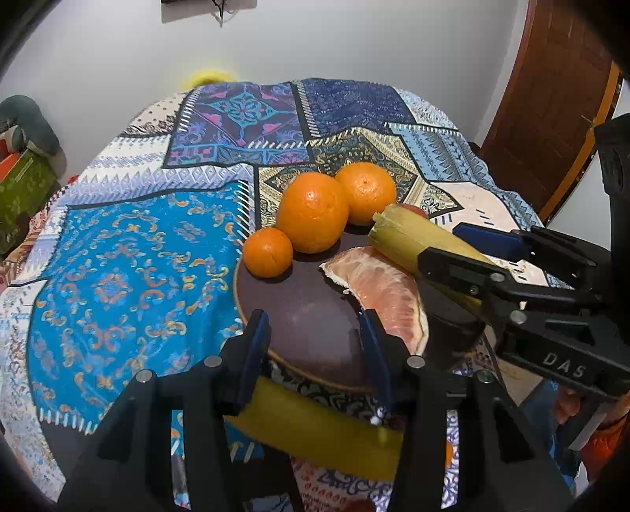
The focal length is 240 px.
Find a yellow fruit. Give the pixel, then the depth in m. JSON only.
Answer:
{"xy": [315, 433], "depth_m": 0.096}

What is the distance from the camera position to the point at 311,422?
100 millimetres

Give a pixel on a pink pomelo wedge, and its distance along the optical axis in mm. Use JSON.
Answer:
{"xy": [382, 292], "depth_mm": 147}

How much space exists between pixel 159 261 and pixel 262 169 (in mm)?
169

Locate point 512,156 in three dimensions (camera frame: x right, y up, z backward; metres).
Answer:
(1.563, 0.780, -1.327)

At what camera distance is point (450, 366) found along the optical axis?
0.110 meters

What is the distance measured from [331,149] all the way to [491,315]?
0.956 feet

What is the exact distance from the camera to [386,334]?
0.311ft

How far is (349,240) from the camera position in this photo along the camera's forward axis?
0.698 ft

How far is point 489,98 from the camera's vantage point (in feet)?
4.239

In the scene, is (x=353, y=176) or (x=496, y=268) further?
(x=353, y=176)

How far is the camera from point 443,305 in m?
0.145

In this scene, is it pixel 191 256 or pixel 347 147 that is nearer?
pixel 191 256

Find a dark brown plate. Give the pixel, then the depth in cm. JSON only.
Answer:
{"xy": [299, 315], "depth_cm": 15.5}

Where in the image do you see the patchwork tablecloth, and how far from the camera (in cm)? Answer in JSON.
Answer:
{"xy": [130, 256], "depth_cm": 16.8}

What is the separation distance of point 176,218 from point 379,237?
190 millimetres

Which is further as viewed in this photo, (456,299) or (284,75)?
(284,75)

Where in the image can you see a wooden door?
[551, 99]

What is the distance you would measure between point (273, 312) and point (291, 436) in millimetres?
80

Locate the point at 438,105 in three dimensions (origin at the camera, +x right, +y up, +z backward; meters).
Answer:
(0.845, 1.028, -1.284)

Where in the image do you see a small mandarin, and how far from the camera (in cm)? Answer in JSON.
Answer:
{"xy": [268, 252], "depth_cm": 16.4}

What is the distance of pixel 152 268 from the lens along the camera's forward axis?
0.548ft

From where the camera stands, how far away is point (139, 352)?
125 millimetres
